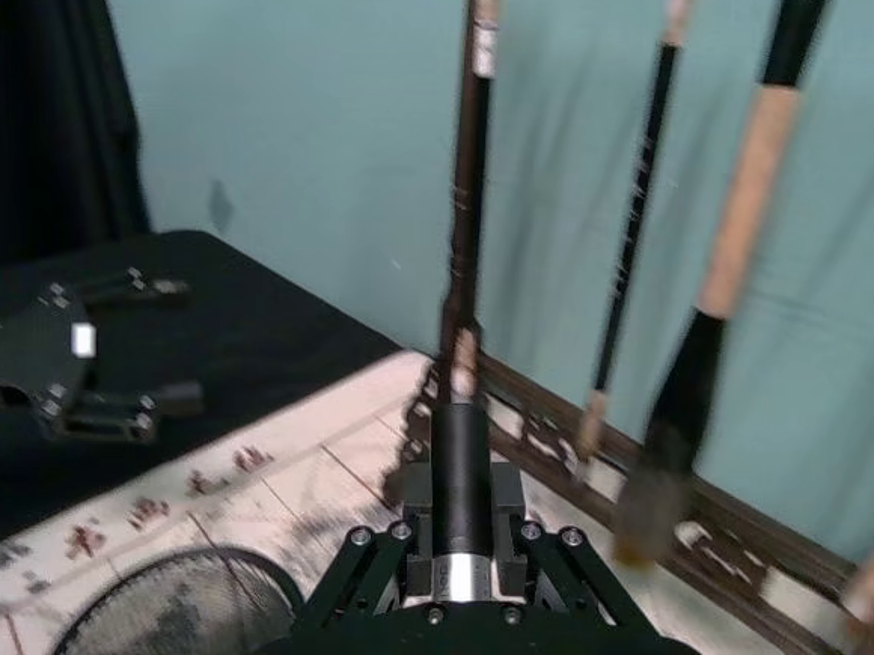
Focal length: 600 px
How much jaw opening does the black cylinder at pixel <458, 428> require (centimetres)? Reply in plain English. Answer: The black cylinder at pixel <458, 428> measures 1.5 centimetres across.
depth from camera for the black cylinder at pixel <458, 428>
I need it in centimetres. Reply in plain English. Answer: The camera sees the black cylinder at pixel <458, 428> at a depth of 16.4 centimetres.
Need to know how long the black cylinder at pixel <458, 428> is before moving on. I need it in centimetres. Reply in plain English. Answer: The maximum extent of the black cylinder at pixel <458, 428> is roughly 3.9 centimetres.
